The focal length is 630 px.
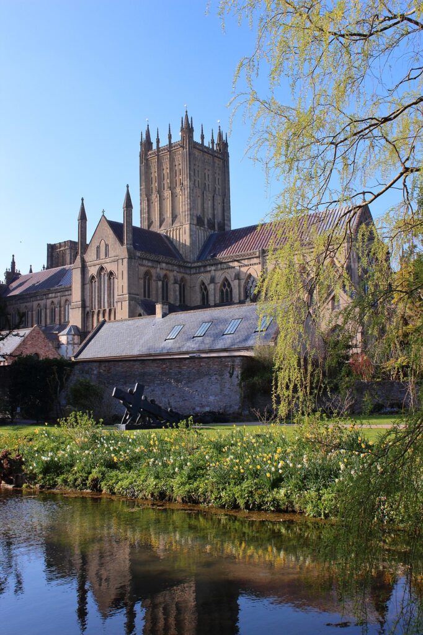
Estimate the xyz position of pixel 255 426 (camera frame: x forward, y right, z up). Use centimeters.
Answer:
(2003, 140, -344)

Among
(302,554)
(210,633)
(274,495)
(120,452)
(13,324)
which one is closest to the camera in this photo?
(210,633)

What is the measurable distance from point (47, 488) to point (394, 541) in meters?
12.0

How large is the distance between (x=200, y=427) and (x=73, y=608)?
13.4 meters

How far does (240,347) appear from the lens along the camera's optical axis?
29.3 meters

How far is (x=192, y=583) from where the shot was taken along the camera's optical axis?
7.70 m

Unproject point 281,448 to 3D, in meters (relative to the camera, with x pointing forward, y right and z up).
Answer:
(12.22, 1.36, -2.52)

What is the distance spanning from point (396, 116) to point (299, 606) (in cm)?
507

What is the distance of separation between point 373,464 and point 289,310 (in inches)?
69.1

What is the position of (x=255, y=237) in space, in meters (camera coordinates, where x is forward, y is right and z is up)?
(59.78, 4.13, 7.58)

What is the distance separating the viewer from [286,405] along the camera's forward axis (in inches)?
233

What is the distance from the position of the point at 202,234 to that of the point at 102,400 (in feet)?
133

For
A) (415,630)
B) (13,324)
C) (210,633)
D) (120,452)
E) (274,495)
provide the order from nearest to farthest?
(415,630) → (210,633) → (274,495) → (120,452) → (13,324)

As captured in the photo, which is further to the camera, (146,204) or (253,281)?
(146,204)

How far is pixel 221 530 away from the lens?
10406mm

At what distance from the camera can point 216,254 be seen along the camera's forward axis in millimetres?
62250

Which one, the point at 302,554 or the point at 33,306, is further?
the point at 33,306

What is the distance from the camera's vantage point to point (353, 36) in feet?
16.7

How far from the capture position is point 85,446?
606 inches

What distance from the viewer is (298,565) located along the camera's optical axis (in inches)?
330

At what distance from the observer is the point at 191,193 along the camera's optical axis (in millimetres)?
67000

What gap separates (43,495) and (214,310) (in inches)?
812

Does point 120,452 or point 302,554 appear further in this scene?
point 120,452
